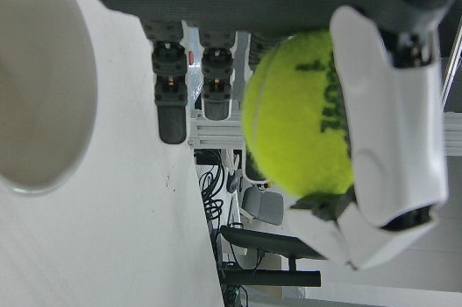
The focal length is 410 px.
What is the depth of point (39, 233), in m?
0.31
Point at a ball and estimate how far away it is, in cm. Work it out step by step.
Position in the image: (297, 115)
Endpoints: (282, 42), (305, 197)
Apparent size = √((305 - 282)² + (197 - 42)²) = 157 px
Real size ≈ 4.5 cm
Distance from the camera = focal length × real size / apparent size = 410 × 4.5 / 157 = 11.8 cm
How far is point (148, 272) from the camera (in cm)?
53.0
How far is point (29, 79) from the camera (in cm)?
20.8
